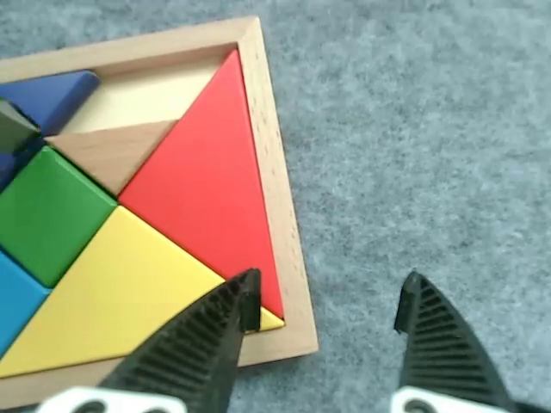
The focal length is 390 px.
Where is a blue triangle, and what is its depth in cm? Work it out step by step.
Position in the image: (48, 99)
Endpoints: (47, 76), (56, 133)
Size in the image = sqrt((56 - 47)^2 + (133 - 76)^2) = 58 px
Actual size ≈ 2.1 cm
Depth = focal length * actual size / size in the image = 390 * 2.1 / 58 = 14.1 cm
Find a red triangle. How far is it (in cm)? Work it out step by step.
Position in the image: (195, 189)
Endpoints: (126, 207), (260, 184)
Size in the image = sqrt((260 - 126)^2 + (207 - 184)^2) = 136 px
Actual size ≈ 4.7 cm
Depth = focal length * actual size / size in the image = 390 * 4.7 / 136 = 13.5 cm
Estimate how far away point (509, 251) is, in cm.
14.0
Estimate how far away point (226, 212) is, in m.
0.133
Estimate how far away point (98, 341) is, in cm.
12.6
